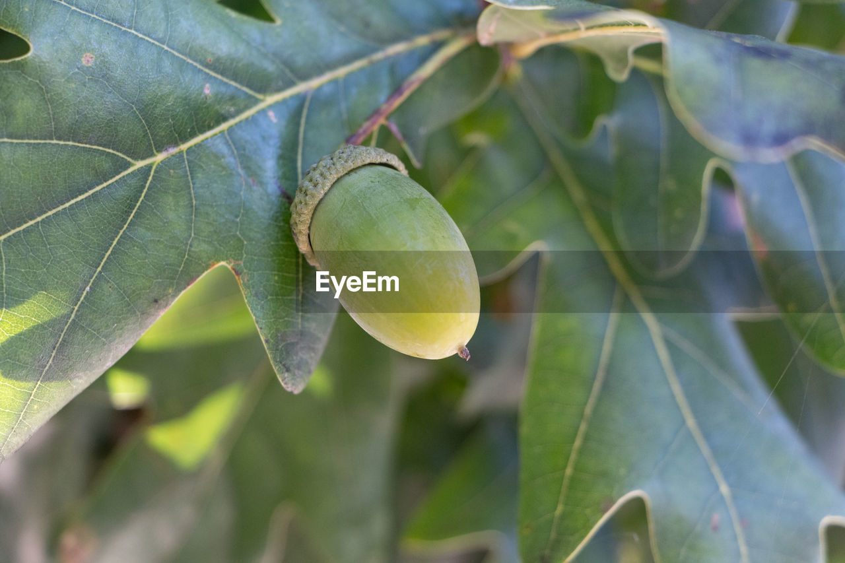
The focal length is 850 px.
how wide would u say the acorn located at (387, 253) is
0.6 inches

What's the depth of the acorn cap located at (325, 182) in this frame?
3.8 inches

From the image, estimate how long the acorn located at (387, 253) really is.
1.0 inches

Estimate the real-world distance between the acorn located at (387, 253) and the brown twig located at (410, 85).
1.4 inches

